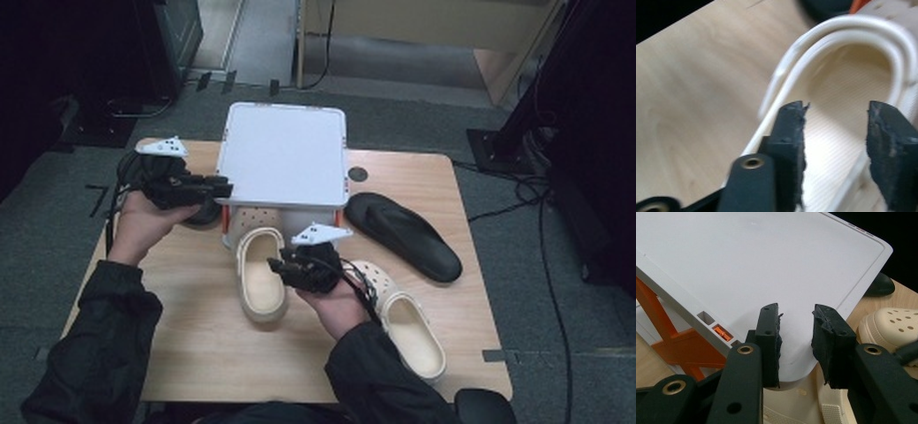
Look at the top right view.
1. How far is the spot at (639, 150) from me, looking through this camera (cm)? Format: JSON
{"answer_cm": 27.8}
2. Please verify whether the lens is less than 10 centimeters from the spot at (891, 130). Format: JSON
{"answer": true}
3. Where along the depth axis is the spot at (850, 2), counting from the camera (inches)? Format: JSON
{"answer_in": 11.3}
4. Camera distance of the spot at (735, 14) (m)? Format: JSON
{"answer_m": 0.385}
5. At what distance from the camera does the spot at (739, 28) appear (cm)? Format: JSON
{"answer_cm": 36.1}
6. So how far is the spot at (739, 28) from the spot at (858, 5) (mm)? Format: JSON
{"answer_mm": 177}
